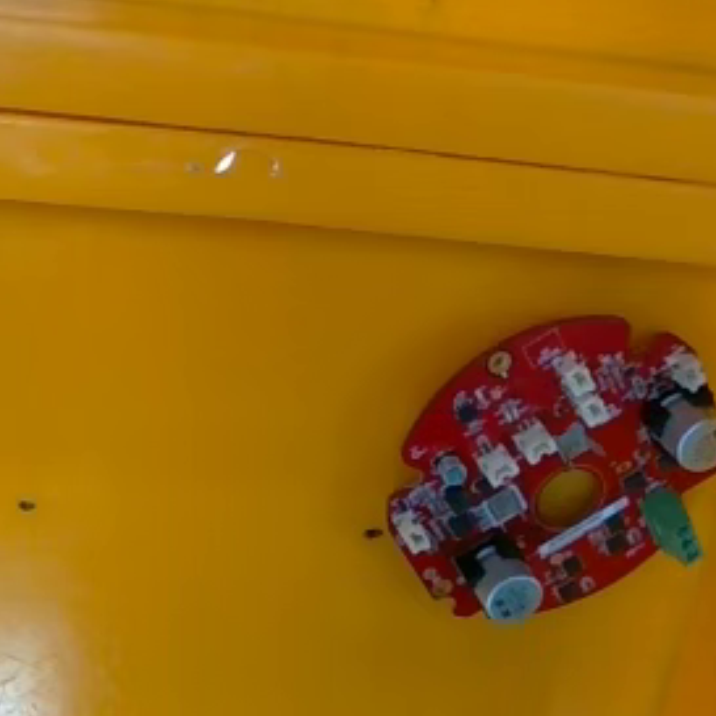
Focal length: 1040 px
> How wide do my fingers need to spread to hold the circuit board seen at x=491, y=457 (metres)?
0.088 metres
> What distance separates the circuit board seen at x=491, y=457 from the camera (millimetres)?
265 millimetres
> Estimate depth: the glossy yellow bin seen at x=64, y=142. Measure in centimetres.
18.1 centimetres
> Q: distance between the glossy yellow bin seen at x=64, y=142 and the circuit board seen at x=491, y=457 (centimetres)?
14.1 centimetres
